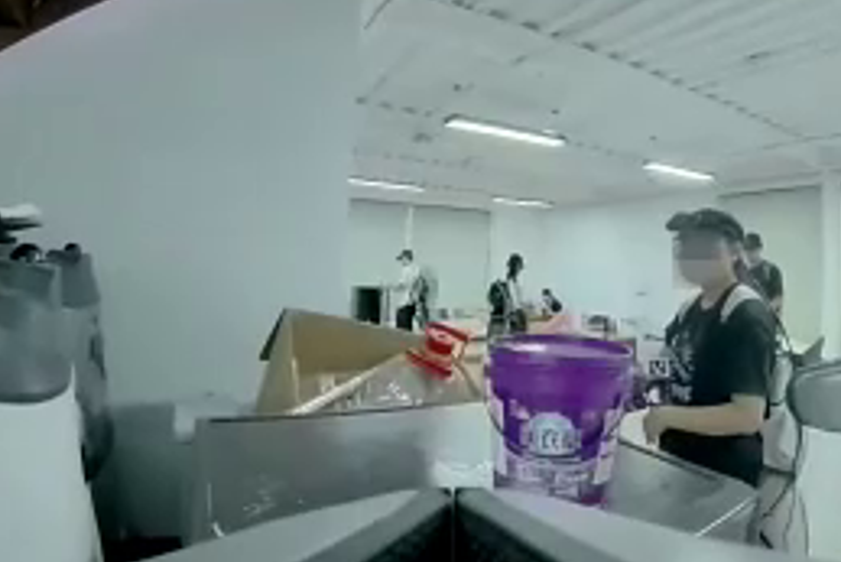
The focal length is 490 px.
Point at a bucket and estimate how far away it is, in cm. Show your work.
Pixel: (556, 394)
Endpoints: (495, 420), (618, 420)
Size in the image = 618 - 495 = 123 px
Actual size ≈ 12.8 cm
Depth = focal length × actual size / size in the image = 490 × 12.8 / 123 = 51.0 cm
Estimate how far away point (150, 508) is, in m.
1.39
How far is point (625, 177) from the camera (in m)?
5.30
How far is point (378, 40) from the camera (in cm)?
307.2
